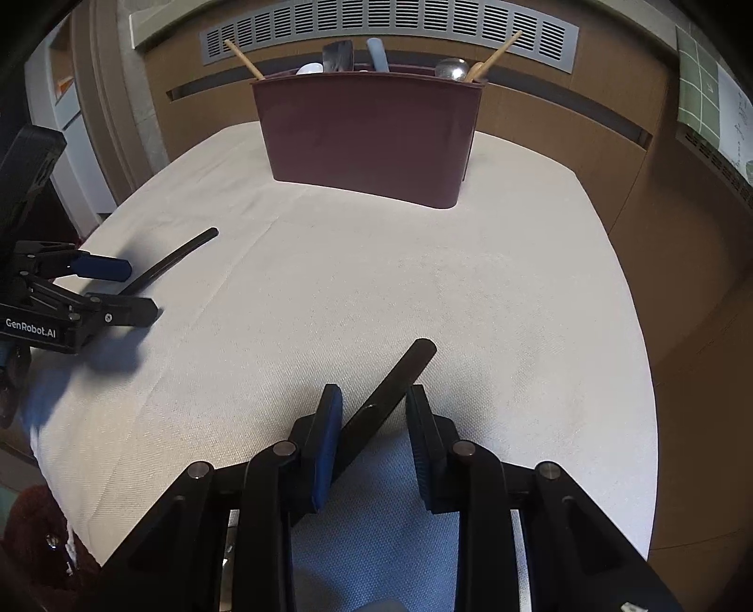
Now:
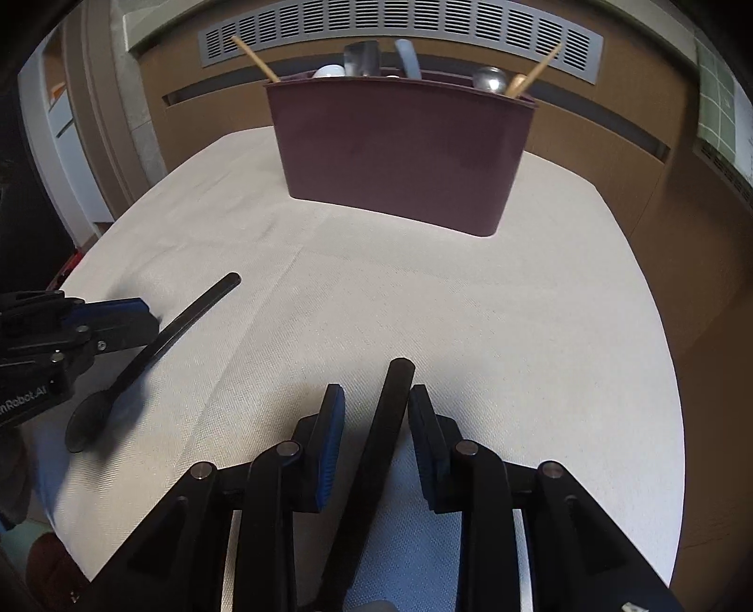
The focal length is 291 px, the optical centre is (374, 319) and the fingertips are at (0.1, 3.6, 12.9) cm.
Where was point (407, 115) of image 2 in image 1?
[370, 103]
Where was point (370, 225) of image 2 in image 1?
[340, 201]
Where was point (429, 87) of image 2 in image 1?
[390, 77]
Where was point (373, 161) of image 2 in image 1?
[343, 145]
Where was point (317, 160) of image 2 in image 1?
[296, 146]
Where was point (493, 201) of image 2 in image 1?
[449, 176]
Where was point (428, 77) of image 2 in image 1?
[395, 70]
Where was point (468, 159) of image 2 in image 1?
[423, 139]
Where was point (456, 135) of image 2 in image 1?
[412, 118]
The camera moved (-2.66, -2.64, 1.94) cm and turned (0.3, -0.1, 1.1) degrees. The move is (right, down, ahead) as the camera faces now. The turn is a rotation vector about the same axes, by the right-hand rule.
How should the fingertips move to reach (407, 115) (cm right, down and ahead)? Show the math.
Match in image 1: (370, 103)
Lens distortion: too large to triangulate
Estimated depth ≈ 14.2 cm
Right of the camera ≈ 1.9 cm
Down from the camera ≈ -12.3 cm
Offset = (right, down, depth) - fingertips = (1.9, -12.3, 14.2) - (0.1, 3.6, 12.9) = (1.8, -15.9, 1.3) cm
Is that point where the fingertips would close? no
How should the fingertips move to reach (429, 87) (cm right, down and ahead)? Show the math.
Match in image 1: (390, 77)
Lens distortion: too large to triangulate
Estimated depth ≈ 12.2 cm
Right of the camera ≈ 3.1 cm
Down from the camera ≈ -13.0 cm
Offset = (right, down, depth) - fingertips = (3.1, -13.0, 12.2) - (0.1, 3.6, 12.9) = (3.0, -16.6, -0.7) cm
Is that point where the fingertips would close? no
